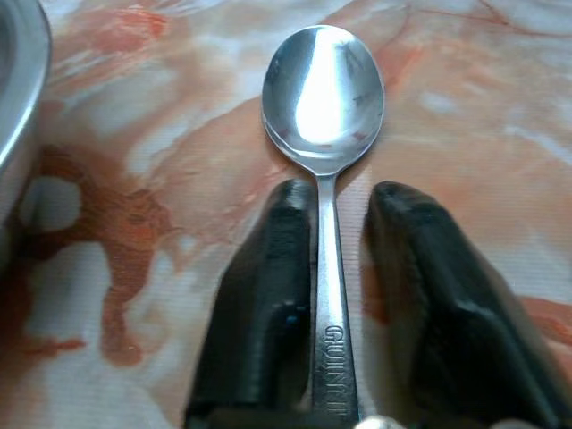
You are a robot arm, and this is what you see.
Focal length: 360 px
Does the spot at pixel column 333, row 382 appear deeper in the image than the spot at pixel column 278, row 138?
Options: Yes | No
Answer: No
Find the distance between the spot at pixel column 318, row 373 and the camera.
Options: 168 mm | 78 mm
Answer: 78 mm
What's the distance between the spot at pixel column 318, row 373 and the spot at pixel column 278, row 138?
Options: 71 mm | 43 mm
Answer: 71 mm
